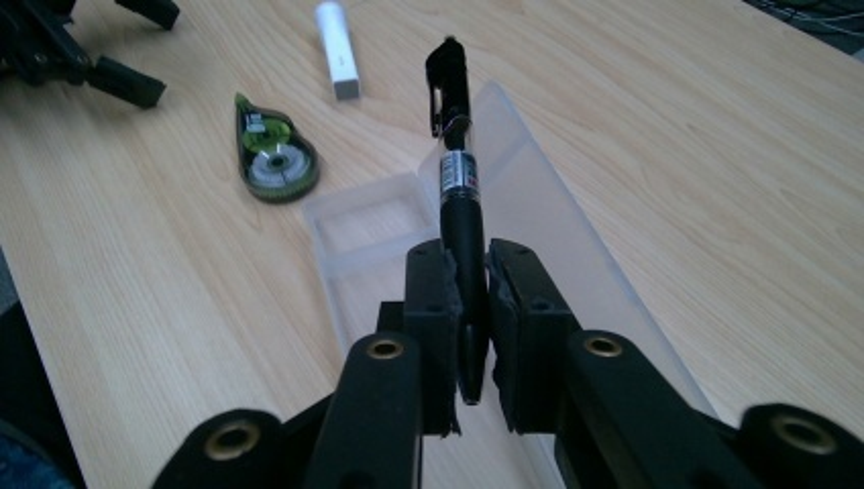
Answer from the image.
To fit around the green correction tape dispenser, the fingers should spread 4.2cm.
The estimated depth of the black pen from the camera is 10.4cm.
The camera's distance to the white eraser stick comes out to 31.3cm.
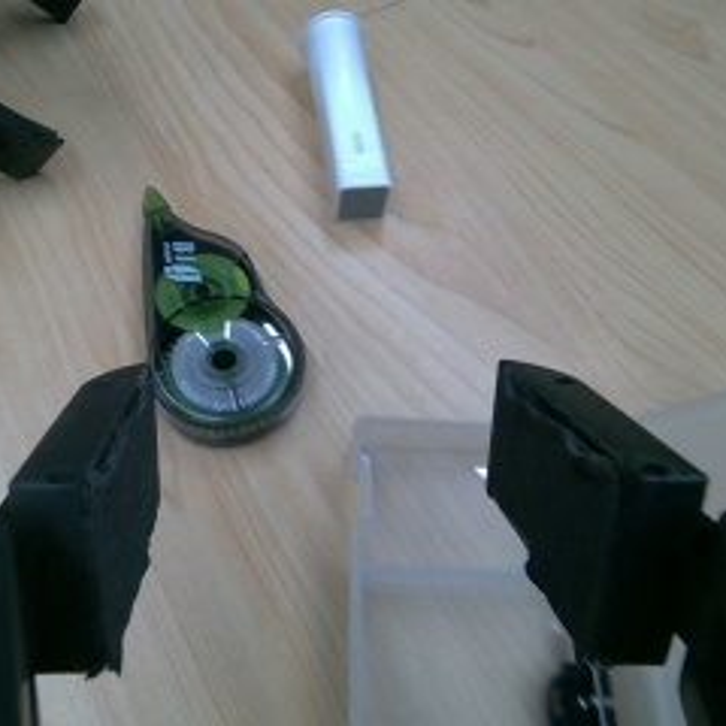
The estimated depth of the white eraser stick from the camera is 26.0cm.
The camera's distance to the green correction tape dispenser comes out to 20.5cm.
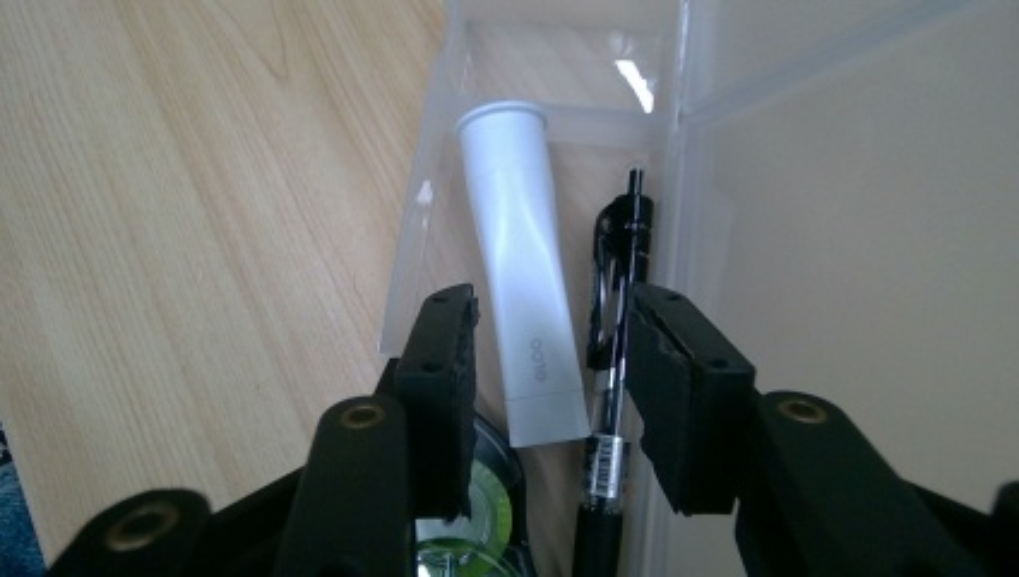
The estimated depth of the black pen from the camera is 14.9cm.
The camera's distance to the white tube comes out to 13.7cm.
